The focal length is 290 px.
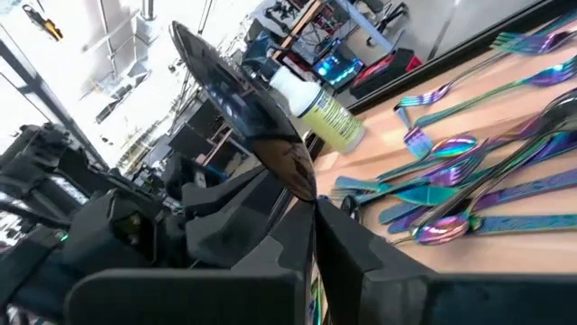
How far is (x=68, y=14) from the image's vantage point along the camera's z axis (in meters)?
3.182

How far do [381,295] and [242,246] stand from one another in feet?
0.552

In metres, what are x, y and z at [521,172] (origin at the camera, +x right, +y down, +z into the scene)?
(0.184, 0.010, 0.229)

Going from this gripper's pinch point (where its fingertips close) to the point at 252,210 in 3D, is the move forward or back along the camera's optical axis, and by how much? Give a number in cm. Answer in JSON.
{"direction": "forward", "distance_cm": 10.3}

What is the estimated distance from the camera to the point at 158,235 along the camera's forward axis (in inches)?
8.58

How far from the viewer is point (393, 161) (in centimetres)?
38.9

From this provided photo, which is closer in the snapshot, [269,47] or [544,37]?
[544,37]

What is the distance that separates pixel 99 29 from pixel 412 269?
190.40 inches

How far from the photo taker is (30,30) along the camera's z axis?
2.845 metres

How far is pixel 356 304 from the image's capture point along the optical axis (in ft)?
0.206

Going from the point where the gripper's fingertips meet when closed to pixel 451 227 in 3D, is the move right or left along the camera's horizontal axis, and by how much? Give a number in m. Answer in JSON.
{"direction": "right", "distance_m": 0.120}

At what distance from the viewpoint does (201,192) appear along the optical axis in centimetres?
23.1

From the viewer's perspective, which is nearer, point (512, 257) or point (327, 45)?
point (512, 257)

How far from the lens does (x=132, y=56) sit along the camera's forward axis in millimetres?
4671

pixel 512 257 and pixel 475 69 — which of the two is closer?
pixel 512 257

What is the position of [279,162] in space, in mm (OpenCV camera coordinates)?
(-2, 1, 92)

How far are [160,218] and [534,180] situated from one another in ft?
0.936

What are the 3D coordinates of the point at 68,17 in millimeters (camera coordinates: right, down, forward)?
(-2405, -1563, 3195)

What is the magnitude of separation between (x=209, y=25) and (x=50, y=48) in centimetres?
221.5

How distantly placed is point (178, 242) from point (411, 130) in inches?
11.98

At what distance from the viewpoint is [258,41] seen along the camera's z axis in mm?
486

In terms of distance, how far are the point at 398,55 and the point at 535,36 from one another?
4.994 feet

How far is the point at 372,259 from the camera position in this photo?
0.063 m

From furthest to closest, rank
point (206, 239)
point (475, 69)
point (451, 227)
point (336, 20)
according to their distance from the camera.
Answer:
point (336, 20) → point (475, 69) → point (451, 227) → point (206, 239)

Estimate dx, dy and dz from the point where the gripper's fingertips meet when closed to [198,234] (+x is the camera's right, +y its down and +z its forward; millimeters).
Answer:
(-70, 31, 87)

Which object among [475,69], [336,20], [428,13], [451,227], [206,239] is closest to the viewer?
[206,239]

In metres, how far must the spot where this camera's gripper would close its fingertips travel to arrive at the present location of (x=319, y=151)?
0.548
